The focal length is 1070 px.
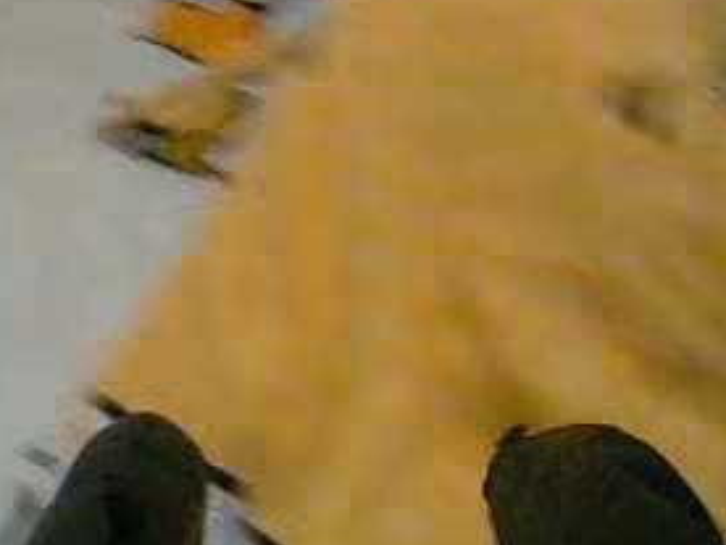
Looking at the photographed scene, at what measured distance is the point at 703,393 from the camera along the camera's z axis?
0.316m

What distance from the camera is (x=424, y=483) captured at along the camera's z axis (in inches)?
13.59

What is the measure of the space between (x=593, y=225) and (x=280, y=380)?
0.118m

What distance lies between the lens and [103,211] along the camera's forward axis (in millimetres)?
508

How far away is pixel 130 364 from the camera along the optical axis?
1.276 ft

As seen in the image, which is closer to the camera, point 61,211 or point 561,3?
point 561,3

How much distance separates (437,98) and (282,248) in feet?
0.262

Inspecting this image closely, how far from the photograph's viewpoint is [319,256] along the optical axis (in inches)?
15.82

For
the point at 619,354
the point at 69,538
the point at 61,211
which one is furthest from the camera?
the point at 61,211

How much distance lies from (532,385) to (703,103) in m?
0.099

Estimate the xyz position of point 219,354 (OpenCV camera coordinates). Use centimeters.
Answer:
(-5.3, 3.0, 38.5)

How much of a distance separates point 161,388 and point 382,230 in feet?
0.325

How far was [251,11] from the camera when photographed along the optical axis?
652 mm

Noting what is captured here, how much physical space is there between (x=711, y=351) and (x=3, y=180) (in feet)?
1.233

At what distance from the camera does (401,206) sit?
398 millimetres

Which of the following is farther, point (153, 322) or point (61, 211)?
point (61, 211)

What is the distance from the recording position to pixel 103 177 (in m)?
0.532

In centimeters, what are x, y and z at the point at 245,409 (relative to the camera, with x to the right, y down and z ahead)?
(-4.2, 4.9, 37.0)

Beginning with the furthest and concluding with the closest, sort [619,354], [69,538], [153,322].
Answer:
[153,322], [619,354], [69,538]

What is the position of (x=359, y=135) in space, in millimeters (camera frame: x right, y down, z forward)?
(-3, -52, 422)

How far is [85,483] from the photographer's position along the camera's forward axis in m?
0.085

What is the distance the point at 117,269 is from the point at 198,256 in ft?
0.218

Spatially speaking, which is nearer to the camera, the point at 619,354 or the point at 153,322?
the point at 619,354
